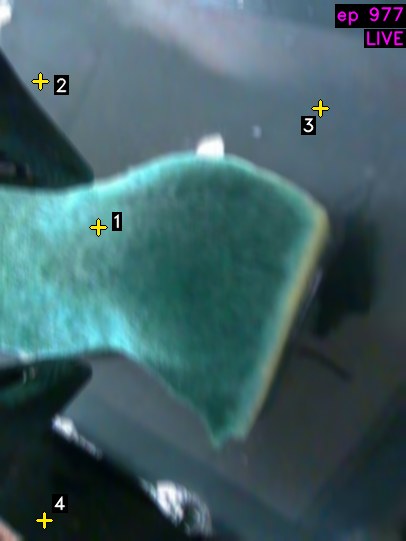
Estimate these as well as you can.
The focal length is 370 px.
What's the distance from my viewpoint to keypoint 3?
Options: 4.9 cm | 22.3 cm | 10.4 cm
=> 10.4 cm
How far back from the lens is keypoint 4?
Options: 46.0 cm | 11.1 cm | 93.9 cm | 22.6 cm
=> 11.1 cm
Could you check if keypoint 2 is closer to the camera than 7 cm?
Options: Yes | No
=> No
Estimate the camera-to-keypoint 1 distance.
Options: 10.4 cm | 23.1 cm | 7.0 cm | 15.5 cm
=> 10.4 cm
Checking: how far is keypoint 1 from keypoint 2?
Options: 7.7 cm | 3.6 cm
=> 7.7 cm
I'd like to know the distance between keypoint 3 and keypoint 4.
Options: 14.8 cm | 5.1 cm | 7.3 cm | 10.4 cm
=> 14.8 cm
